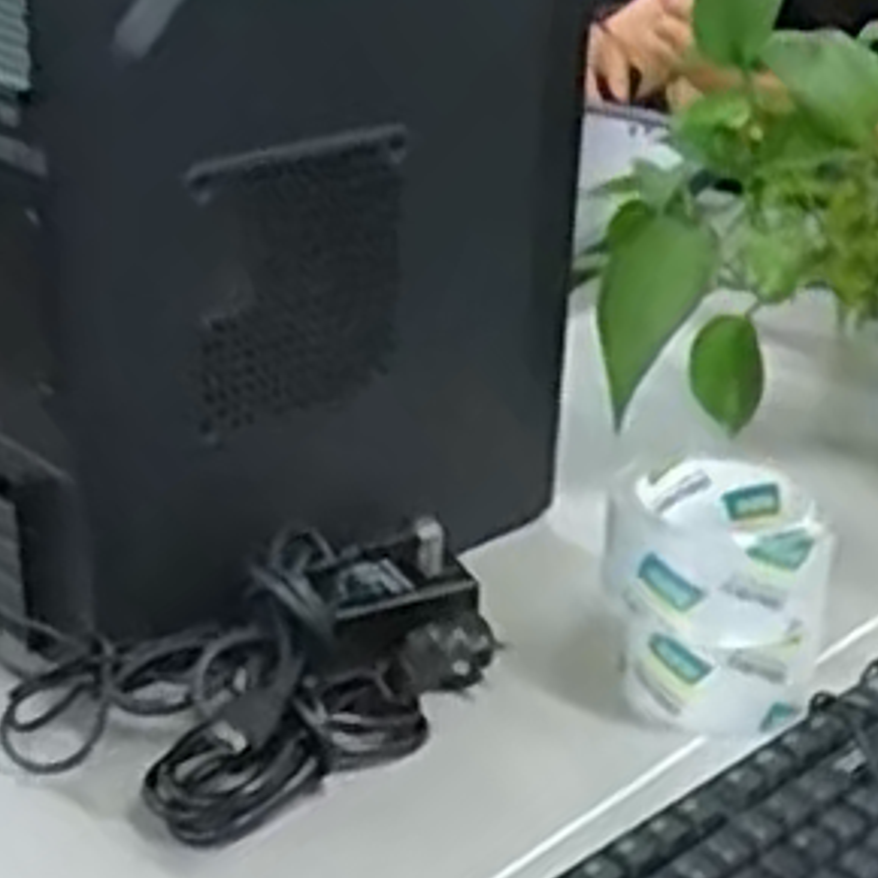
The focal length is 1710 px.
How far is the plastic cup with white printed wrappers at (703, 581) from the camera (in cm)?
78.4
